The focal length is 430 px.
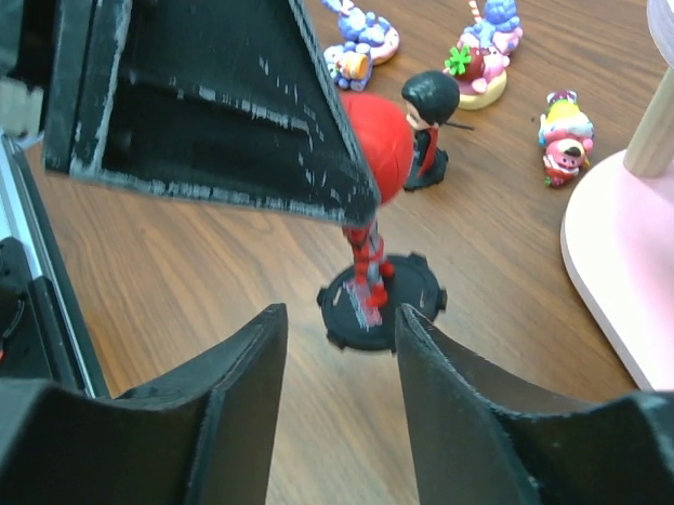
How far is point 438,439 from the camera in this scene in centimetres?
8.0

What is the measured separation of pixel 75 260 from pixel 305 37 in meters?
0.413

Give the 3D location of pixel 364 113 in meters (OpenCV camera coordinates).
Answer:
(0.008, -0.043, 0.132)

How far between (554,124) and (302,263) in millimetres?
235

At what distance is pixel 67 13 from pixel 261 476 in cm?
10.4

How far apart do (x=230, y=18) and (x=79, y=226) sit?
0.428 m

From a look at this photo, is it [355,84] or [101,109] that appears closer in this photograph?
[101,109]

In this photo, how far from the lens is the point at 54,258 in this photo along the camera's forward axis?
428 mm

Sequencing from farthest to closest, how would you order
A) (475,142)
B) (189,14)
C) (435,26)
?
1. (435,26)
2. (475,142)
3. (189,14)

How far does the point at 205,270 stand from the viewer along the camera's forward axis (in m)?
0.380

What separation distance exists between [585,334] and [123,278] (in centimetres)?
38.6

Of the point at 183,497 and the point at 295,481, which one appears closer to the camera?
the point at 183,497

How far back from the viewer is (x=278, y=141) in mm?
110

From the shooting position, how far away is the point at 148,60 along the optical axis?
90 millimetres

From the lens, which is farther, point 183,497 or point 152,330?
point 152,330

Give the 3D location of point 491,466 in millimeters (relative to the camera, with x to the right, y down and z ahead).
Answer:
(21, 29, 56)

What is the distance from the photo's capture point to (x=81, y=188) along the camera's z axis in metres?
0.475

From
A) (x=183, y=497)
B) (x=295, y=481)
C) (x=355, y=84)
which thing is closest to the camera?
(x=183, y=497)

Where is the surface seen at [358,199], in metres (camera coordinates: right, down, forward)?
(0.006, -0.016, 0.126)

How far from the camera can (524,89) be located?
0.415 metres

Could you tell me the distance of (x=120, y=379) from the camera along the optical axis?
1.120 feet

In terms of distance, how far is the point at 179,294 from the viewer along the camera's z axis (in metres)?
0.373

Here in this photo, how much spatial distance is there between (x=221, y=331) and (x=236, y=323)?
0.014 m
